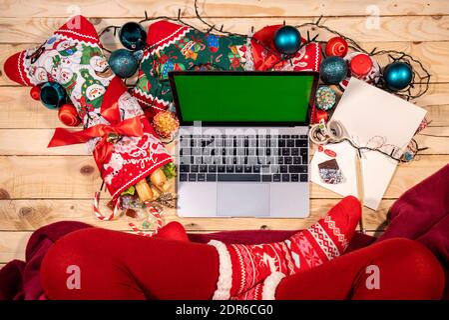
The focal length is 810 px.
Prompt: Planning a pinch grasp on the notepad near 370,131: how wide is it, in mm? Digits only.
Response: 158

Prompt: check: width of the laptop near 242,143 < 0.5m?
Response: yes

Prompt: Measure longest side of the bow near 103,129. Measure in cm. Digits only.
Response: 18.7

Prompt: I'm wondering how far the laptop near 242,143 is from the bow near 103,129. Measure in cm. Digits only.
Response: 27.9

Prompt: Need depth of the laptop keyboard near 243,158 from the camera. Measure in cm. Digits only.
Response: 163.0

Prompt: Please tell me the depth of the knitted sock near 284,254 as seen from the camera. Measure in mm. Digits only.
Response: 1622

